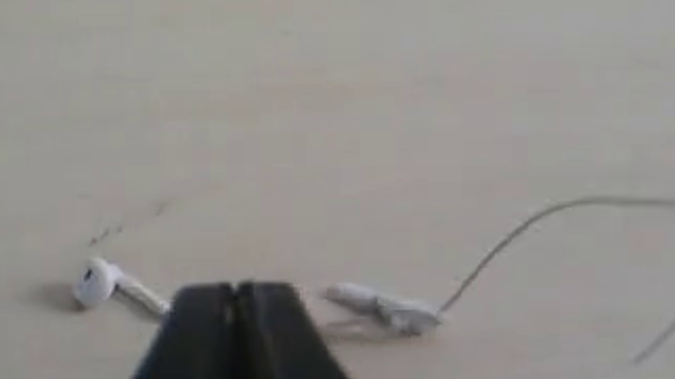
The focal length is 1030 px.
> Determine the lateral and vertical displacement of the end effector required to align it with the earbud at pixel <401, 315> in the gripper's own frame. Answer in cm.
right by 6; down by 12
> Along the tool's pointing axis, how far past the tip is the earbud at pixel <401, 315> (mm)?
193
